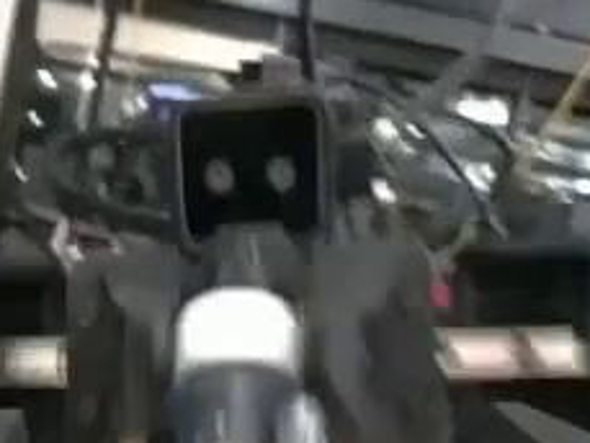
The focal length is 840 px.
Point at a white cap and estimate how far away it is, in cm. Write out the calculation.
Pixel: (238, 320)
Edges: (177, 334), (300, 329)
Span in pixels = √((300 − 177)² + (334 − 329)²) = 123 px
Real span ≈ 2.3 cm
Depth = focal length × real span / span in pixels = 840 × 2.3 / 123 = 15.7 cm
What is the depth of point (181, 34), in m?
3.664
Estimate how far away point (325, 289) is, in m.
0.187
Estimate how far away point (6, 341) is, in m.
0.231
